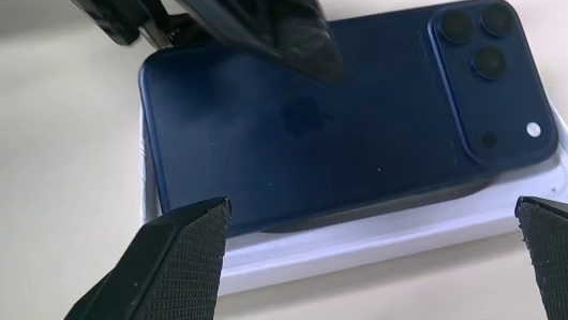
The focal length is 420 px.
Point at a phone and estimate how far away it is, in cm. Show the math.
Location: (436, 106)
Opposite edges: (152, 150), (542, 85)
Size in pixels = sqrt((542 - 152)^2 + (150 - 85)^2) = 395 px
Real size: about 16.1 cm
Distance = focal length * real size / size in pixels = 420 * 16.1 / 395 = 17.1 cm
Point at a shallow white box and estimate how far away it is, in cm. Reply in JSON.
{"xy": [294, 257], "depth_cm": 15.4}
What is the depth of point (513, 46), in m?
0.18
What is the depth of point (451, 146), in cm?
17.0
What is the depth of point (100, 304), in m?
0.06
